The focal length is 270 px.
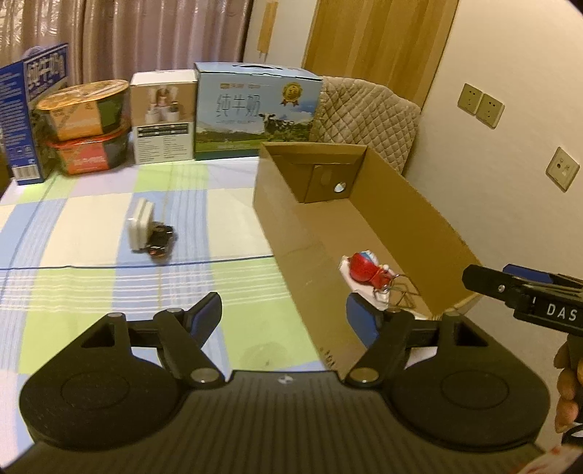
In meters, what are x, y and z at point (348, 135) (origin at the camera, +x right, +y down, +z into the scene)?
(0.188, -0.286, 0.764)

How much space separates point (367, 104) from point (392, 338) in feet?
2.610

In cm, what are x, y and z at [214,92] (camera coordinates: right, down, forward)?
(-14.0, -27.2, 47.5)

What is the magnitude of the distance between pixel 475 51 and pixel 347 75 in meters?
0.468

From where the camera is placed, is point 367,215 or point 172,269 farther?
point 367,215

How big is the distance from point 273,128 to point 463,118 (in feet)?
2.084

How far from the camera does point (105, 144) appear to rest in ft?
1.416

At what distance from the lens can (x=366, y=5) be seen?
53.7 cm

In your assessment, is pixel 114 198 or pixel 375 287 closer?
pixel 375 287

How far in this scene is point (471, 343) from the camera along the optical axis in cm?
6.9

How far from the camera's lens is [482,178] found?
67.2 centimetres

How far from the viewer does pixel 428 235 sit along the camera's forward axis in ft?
1.255

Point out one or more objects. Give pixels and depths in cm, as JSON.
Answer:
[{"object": "small toy car", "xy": [161, 243], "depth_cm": 36.5}, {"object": "white block", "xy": [143, 224], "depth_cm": 33.7}]

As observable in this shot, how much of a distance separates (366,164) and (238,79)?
0.987 ft

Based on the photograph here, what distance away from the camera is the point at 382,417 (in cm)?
4.5

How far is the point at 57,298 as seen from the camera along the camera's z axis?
27.3 centimetres

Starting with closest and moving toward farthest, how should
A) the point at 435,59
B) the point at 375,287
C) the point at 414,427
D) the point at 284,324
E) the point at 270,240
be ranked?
the point at 414,427 → the point at 284,324 → the point at 375,287 → the point at 270,240 → the point at 435,59

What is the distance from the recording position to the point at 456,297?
1.108 feet
